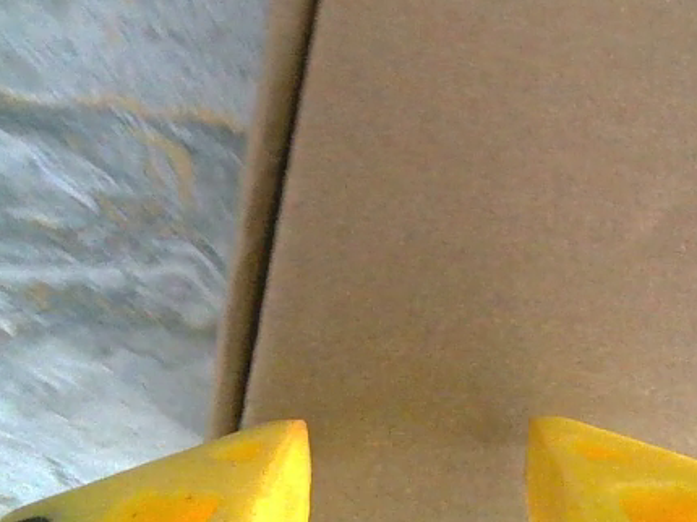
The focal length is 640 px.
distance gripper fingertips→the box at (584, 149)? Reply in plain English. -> Right now, the box at (584, 149) is 5.1 cm from the gripper tips.
